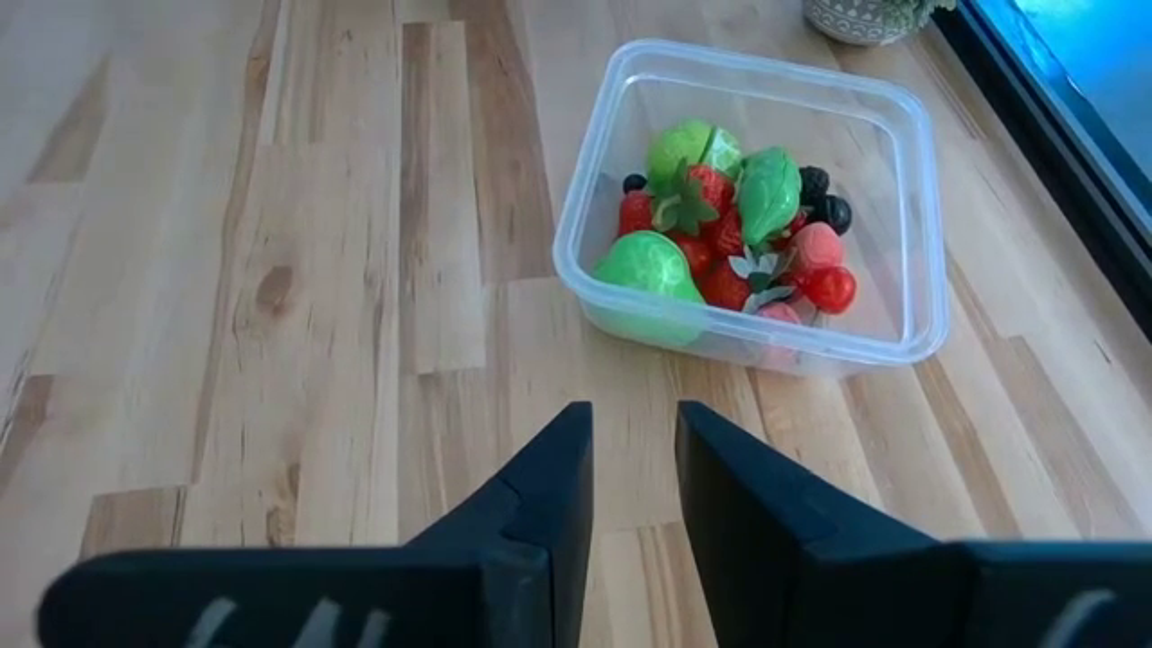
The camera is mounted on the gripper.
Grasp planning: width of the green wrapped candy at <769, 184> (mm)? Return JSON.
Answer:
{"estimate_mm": 29}
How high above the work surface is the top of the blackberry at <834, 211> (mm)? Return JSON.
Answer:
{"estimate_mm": 22}
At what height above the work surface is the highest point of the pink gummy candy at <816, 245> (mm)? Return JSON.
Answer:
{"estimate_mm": 26}
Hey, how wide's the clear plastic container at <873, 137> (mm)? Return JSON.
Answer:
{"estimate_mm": 172}
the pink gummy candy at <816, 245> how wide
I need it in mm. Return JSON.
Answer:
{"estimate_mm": 26}
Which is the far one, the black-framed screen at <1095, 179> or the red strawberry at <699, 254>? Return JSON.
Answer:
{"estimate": "black-framed screen"}
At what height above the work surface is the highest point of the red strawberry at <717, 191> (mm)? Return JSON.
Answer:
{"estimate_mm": 46}
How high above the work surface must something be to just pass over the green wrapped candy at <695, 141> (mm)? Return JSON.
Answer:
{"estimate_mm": 42}
